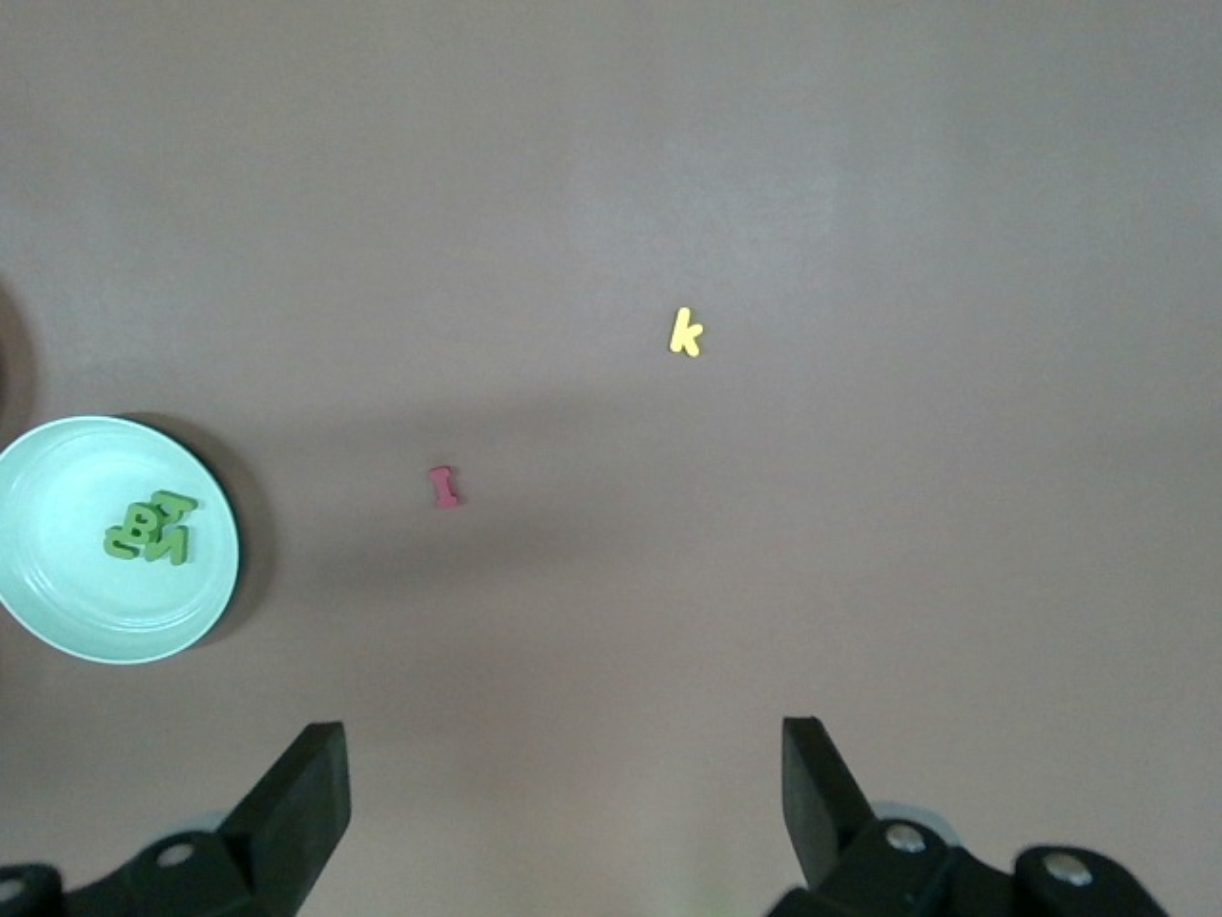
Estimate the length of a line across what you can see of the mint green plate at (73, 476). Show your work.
True span: about 19.6 cm
Edges: (119, 419), (119, 663)
Apparent span = 663 - 419 = 244 px
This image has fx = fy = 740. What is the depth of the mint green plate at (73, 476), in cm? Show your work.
Depth = focal length * true span / apparent span = 740 * 19.6 / 244 = 59.4 cm
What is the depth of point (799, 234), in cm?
54.8
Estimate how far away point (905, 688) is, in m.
0.620
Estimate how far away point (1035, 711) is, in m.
0.625
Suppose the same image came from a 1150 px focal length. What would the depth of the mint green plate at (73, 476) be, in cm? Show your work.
Depth = focal length * true span / apparent span = 1150 * 19.6 / 244 = 92.4 cm
